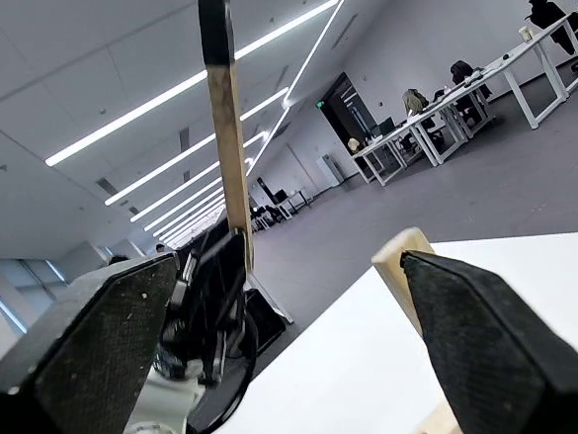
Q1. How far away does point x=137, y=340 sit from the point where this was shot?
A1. Maybe 0.074 m.

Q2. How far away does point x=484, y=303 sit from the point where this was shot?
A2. Maybe 0.058 m.

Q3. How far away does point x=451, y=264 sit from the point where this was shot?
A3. Maybe 0.073 m.

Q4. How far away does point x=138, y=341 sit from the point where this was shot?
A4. Maybe 0.075 m.

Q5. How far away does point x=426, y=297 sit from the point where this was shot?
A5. Maybe 0.081 m.

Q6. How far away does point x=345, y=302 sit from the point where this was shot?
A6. Maybe 0.726 m.

